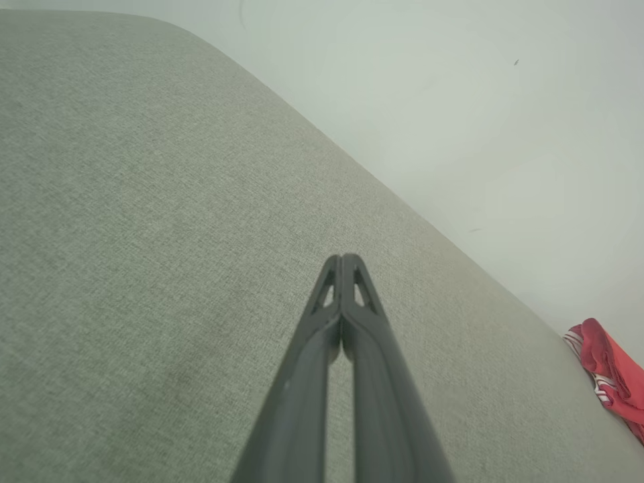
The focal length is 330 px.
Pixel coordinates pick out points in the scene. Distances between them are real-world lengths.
Measure how far point (537, 82) and point (422, 338) are from each other. Tell me briefly.

Best guess: 51.7 centimetres.

Please report the distance between the lens and point (434, 211). Tell me briefly.

It's roughly 67.2 centimetres from the lens.

Along the viewing direction, how far away is point (537, 82)? Tell me briefly.

About 53.1 centimetres.

What is the distance between the camera and point (422, 338)? Tell me briefly.

27.1 centimetres or so.

